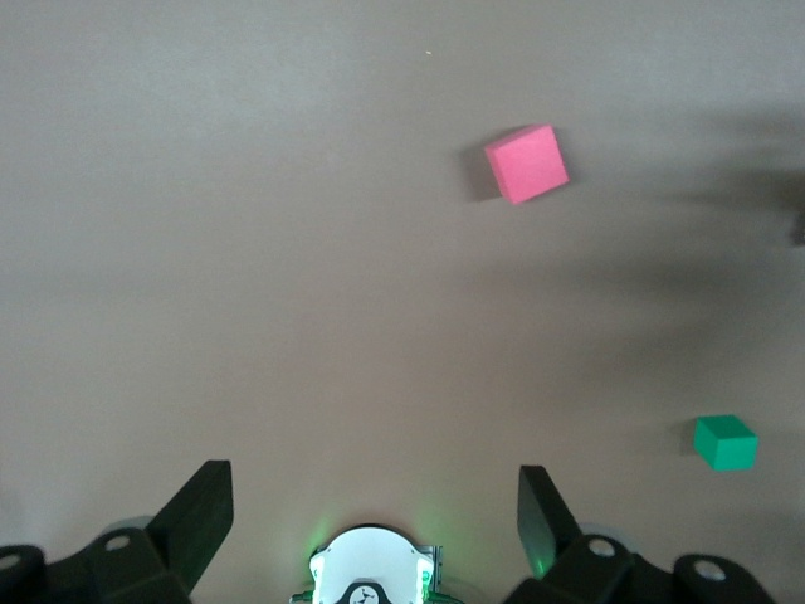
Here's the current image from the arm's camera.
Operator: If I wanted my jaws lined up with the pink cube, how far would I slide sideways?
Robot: Right by 0.128 m
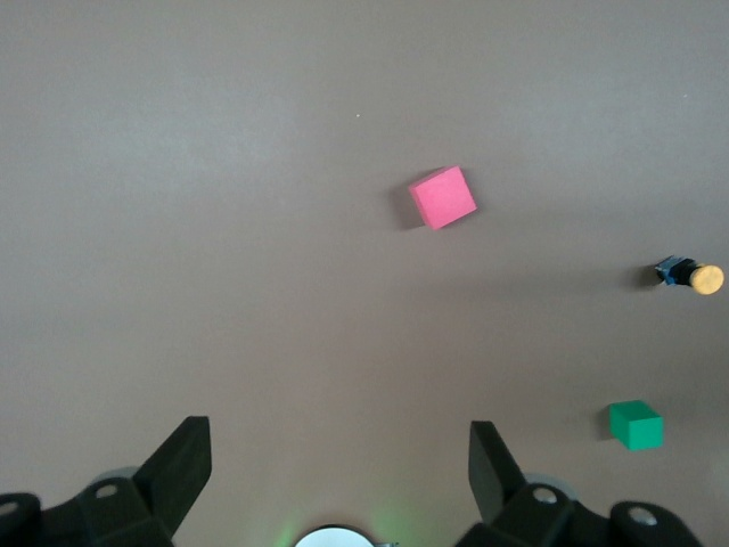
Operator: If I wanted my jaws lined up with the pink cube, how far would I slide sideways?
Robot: Right by 0.104 m
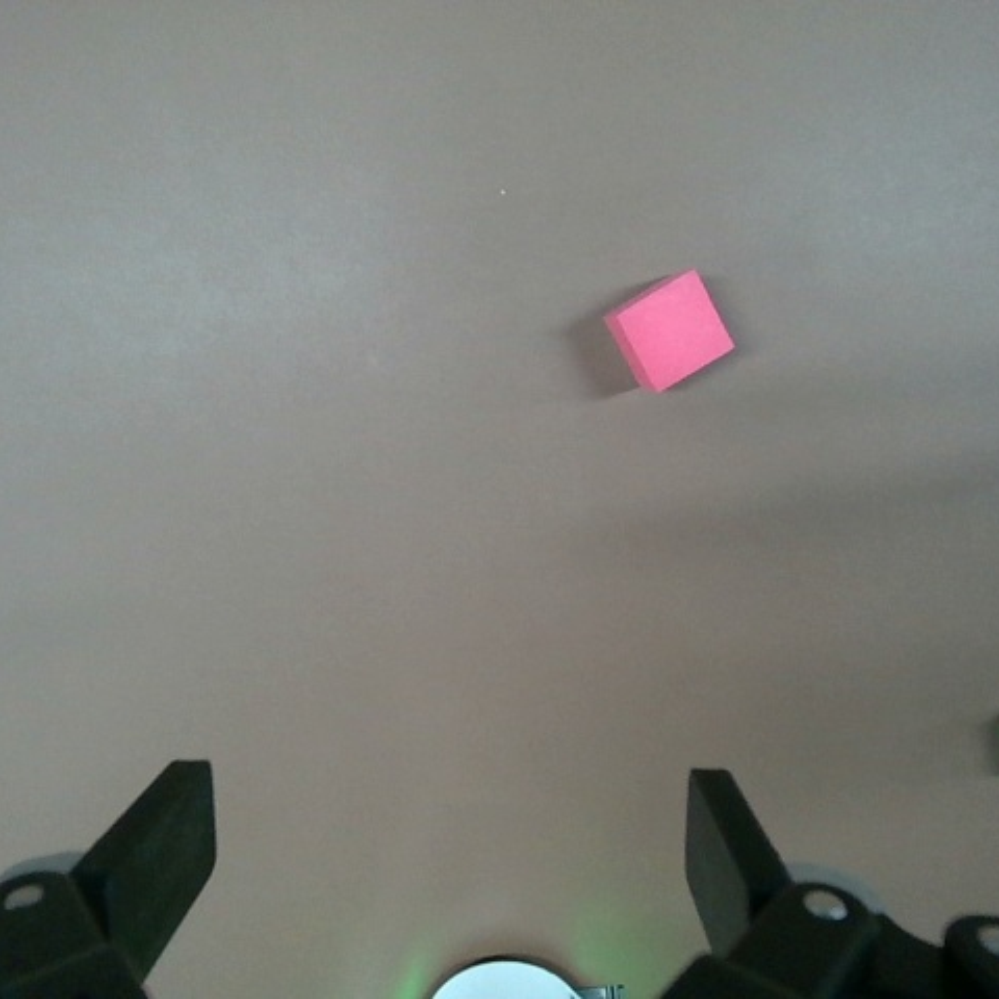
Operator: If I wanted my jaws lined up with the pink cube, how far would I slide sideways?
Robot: Right by 0.119 m
